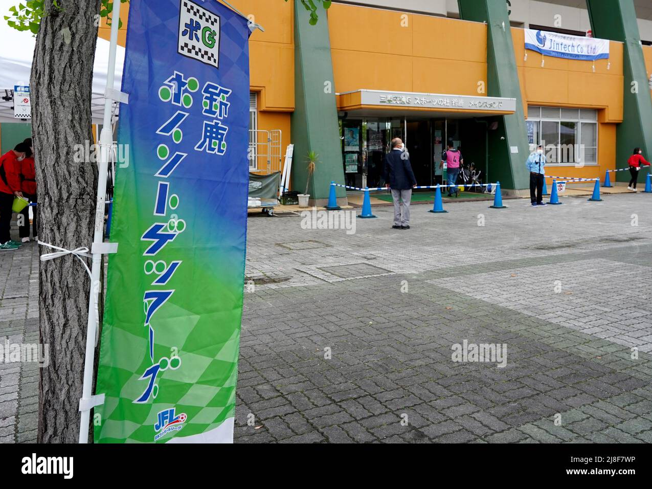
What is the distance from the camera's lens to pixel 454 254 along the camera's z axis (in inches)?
442

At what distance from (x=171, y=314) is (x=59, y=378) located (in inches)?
26.5

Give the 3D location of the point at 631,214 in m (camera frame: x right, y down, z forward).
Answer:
(8.87, -0.87, 17.61)

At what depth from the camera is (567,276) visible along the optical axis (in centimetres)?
918

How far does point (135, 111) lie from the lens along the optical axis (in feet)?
9.32

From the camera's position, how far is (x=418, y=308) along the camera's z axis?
7.43m

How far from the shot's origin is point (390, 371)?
5.33 m

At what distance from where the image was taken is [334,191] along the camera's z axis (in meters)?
18.8

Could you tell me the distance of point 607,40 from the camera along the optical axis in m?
28.1

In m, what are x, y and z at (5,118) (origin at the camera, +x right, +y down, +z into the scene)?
(-6.75, -2.65, 12.85)

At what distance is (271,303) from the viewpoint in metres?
7.76

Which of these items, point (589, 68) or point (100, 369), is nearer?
point (100, 369)

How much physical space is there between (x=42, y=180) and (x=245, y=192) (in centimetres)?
106

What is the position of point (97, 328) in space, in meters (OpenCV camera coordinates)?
(-1.18, 0.43, 3.15)

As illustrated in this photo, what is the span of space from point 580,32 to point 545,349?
34.1 m

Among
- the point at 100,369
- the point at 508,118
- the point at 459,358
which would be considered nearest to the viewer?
the point at 100,369

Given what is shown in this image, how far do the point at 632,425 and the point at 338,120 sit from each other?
19177 mm

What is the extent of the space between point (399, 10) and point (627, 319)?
24.8 m

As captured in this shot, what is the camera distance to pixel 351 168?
2325 cm

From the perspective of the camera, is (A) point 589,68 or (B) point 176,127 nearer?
(B) point 176,127

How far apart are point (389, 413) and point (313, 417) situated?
0.56 m

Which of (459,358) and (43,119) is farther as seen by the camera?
(459,358)

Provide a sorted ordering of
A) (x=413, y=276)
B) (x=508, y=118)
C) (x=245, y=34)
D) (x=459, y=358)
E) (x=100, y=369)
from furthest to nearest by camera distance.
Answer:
(x=508, y=118)
(x=413, y=276)
(x=459, y=358)
(x=245, y=34)
(x=100, y=369)
